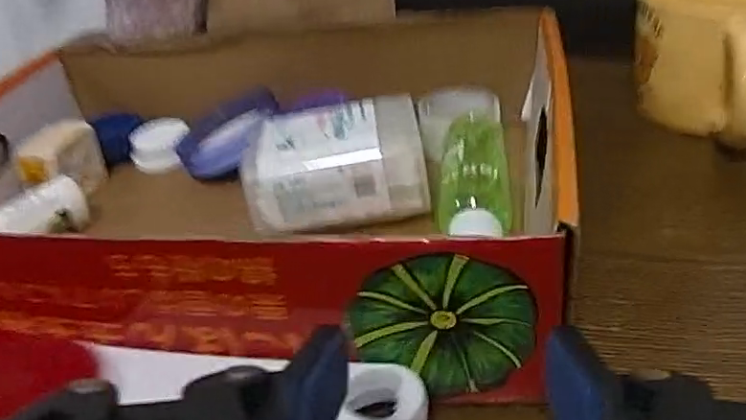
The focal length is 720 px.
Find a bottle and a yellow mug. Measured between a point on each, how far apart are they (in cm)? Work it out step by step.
Bottle: pixel (475, 167), depth ≈ 32.0 cm
Yellow mug: pixel (710, 63), depth ≈ 37.3 cm
Gap in the image plane ≈ 14.4 cm
Depth gap = 37.3 - 32.0 = 5.3 cm
Distance = √(gap in the image plane² + depth gap²) = √(14.4² + 5.3²) = 15.3 cm
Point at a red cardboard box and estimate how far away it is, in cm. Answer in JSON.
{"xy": [171, 267], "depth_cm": 21.0}
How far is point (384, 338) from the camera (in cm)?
21.6
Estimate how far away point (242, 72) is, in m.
0.42
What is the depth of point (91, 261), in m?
0.21
